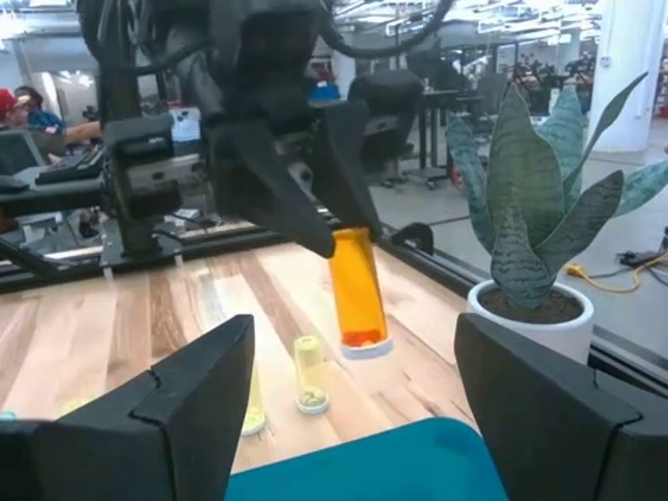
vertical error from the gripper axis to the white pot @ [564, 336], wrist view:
4.6 in down
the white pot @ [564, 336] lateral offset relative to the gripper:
6.8 in right
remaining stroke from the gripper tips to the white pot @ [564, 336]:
7.5 in
